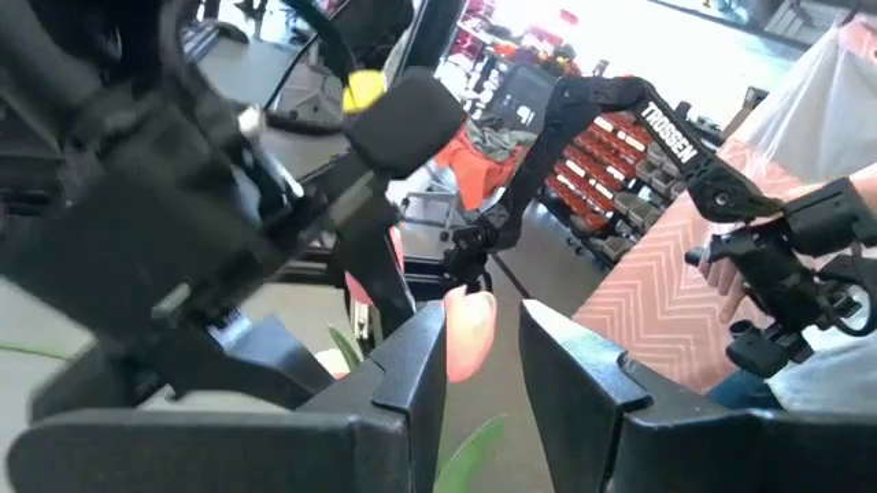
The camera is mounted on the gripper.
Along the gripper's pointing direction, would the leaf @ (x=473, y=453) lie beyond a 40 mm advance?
yep
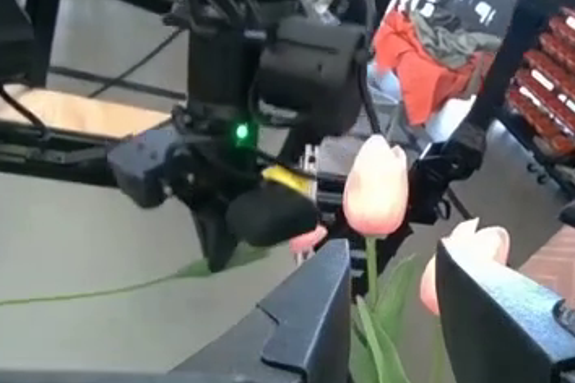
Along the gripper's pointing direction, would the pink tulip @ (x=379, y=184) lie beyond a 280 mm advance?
nope
